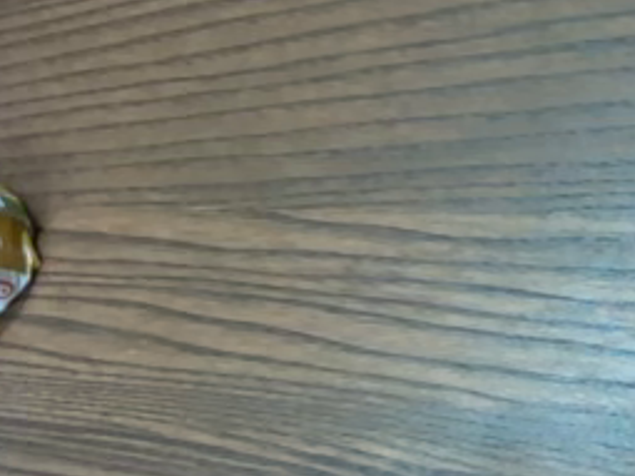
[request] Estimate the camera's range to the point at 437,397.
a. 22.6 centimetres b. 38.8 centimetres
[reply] a.
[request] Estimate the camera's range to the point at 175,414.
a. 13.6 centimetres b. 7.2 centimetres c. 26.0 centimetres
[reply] c.
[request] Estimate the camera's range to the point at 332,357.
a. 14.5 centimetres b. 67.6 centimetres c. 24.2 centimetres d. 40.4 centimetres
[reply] c.
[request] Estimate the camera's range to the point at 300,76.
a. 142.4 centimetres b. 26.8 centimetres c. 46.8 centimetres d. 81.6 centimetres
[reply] b.
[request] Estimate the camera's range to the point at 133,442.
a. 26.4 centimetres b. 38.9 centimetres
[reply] a.
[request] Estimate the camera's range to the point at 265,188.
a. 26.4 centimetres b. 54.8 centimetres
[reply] a.
